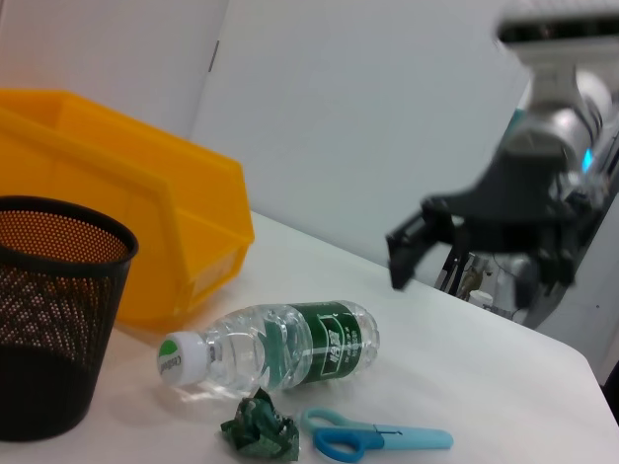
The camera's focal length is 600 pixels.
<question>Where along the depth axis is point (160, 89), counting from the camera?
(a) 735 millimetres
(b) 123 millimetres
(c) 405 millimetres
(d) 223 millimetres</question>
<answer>a</answer>
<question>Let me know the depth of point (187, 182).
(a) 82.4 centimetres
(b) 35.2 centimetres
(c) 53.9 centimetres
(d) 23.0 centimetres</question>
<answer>c</answer>
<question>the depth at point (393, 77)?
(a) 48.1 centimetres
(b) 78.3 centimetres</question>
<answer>b</answer>
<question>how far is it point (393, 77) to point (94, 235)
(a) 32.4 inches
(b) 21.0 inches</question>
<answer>b</answer>
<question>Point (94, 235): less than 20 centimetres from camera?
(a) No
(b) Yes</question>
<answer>a</answer>
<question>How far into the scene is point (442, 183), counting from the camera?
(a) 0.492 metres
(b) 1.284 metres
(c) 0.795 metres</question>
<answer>c</answer>
